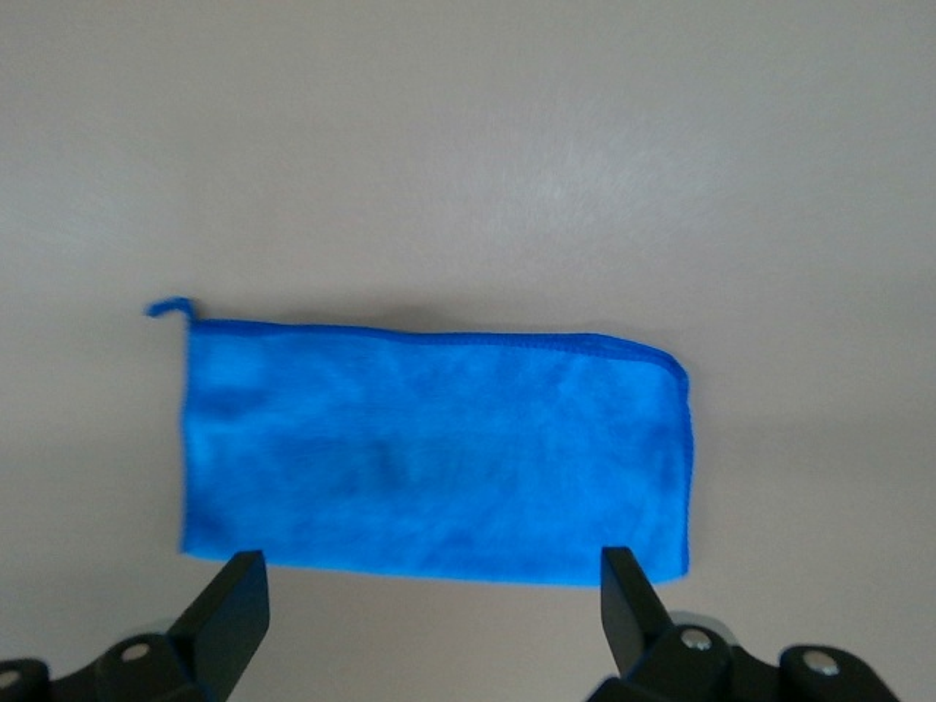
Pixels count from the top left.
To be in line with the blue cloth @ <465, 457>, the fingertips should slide 0.9 cm right.
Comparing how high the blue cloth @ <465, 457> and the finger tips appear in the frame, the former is higher.
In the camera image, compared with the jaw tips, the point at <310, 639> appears lower.
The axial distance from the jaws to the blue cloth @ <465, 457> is 15.8 cm.
